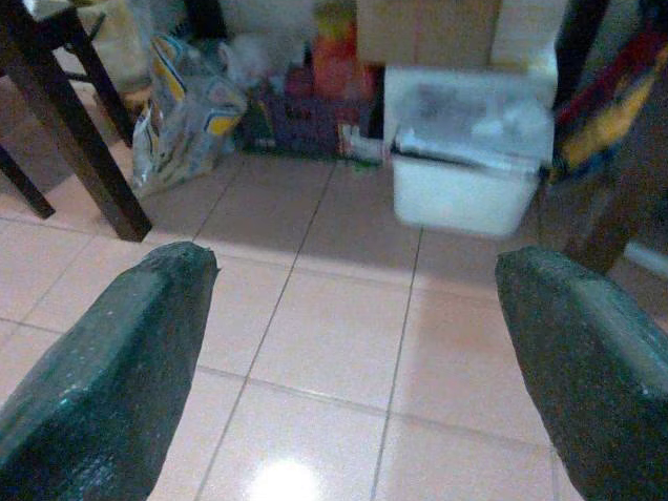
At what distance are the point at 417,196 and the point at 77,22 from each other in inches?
38.05

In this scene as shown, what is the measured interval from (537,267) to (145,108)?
1.340 m

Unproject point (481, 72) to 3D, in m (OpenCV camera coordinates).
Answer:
(0.333, -0.401, 0.952)

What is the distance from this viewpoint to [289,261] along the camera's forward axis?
1006mm

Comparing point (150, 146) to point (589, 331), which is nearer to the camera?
point (589, 331)

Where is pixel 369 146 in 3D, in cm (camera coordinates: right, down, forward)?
(9.7, -28.7, 117.2)

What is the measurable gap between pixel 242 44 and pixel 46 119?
52.1 centimetres

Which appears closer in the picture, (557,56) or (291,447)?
(291,447)

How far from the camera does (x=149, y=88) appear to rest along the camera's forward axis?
1326 mm

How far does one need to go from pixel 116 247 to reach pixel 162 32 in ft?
1.904

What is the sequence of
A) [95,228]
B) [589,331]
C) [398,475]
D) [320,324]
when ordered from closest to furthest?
1. [589,331]
2. [398,475]
3. [320,324]
4. [95,228]

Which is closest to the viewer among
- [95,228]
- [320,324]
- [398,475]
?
[398,475]

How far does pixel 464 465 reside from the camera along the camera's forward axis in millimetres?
710

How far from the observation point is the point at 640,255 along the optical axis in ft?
2.933

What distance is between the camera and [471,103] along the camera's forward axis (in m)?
0.907

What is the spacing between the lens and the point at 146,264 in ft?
0.267

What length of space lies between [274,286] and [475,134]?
0.535 metres

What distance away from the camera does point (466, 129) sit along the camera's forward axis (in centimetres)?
85.7

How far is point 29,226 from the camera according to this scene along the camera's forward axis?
115.6 cm

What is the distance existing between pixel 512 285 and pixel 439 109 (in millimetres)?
887

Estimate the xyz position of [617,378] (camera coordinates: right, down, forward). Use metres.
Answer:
(0.041, 0.018, 0.061)

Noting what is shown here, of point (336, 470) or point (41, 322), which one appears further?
point (41, 322)

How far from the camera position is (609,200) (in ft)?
2.105
